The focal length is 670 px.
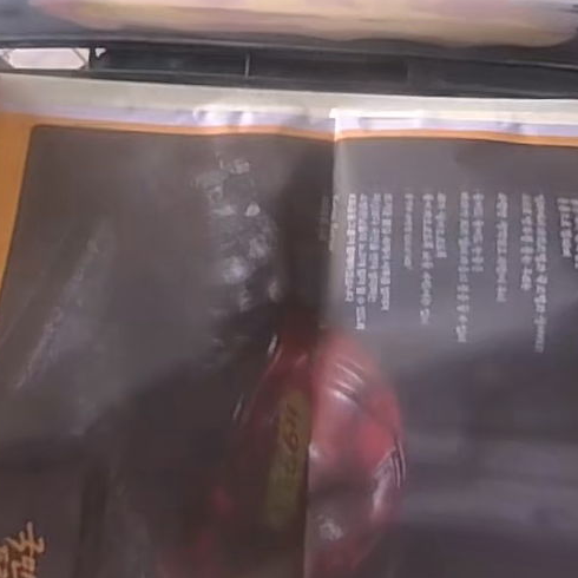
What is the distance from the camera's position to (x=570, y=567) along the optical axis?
1.478 feet

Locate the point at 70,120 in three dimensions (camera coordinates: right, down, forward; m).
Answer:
(-0.159, -0.121, 0.474)

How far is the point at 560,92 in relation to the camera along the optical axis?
0.567m

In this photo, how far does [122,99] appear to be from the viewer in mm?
486

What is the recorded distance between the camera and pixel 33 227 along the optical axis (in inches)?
17.48

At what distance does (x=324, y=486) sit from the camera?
1.497ft

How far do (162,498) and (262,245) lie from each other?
17.3 cm

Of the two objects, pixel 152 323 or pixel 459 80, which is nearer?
pixel 152 323

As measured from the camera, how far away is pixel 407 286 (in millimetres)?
469

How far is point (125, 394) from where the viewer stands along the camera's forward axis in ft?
1.346

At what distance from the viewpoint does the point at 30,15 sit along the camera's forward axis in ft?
1.668

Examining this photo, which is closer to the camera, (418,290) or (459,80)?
(418,290)

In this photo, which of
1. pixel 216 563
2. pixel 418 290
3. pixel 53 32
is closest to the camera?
pixel 216 563

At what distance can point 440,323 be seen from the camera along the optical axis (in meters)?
0.459

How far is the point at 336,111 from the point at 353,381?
19.5 centimetres

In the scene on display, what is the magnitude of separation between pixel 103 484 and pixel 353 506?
163 mm

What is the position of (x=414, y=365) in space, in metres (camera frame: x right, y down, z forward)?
(0.083, 0.050, 0.459)

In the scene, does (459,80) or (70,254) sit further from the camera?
(459,80)

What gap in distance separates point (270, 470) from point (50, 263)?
0.654 feet

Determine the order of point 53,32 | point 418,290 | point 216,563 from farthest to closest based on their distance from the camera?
point 53,32 > point 418,290 > point 216,563

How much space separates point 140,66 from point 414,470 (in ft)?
1.239

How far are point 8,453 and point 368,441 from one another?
22.6 centimetres

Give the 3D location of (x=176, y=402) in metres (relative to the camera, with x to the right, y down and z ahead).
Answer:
(-0.072, 0.071, 0.426)
